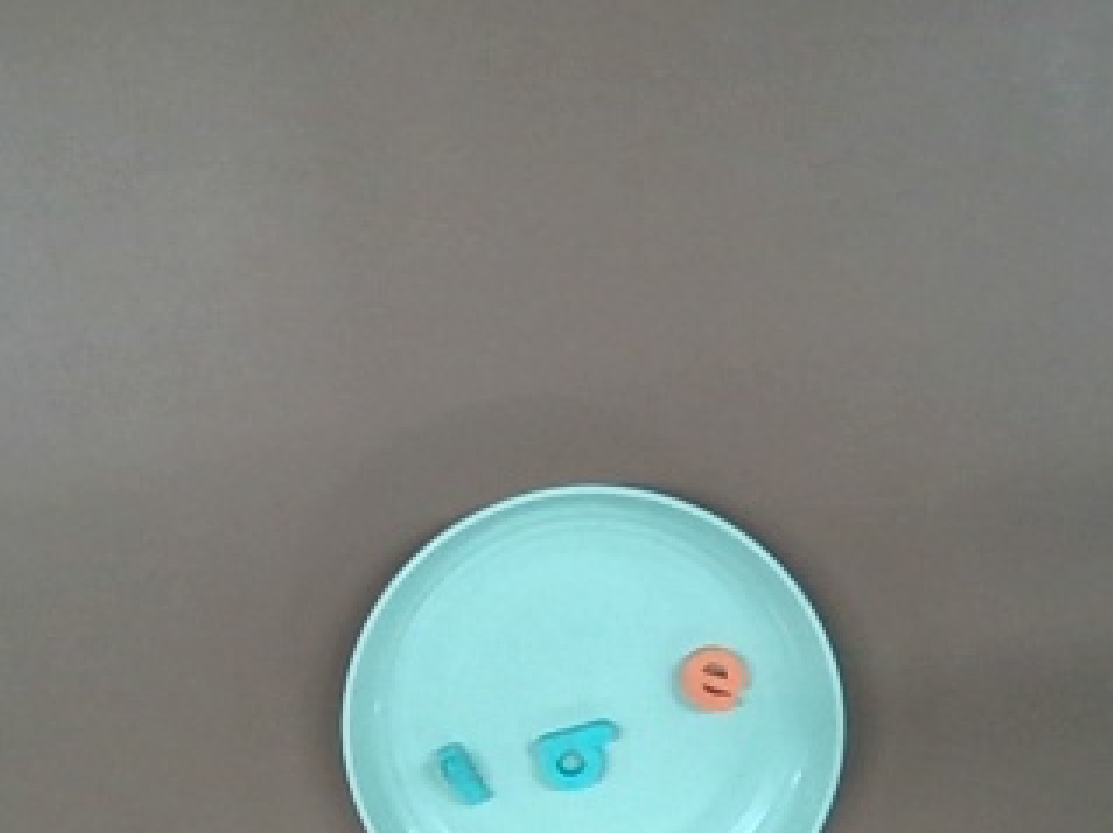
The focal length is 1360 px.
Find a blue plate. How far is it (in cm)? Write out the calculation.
Pixel: (596, 803)
Edges: (344, 726), (845, 726)
Size in the image = 845 - 344 = 501 px
Real size: about 19.9 cm
Depth = focal length * real size / size in the image = 1360 * 19.9 / 501 = 54.0 cm
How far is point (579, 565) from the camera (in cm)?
54.6
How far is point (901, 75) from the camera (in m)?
0.515
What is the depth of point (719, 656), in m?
0.546
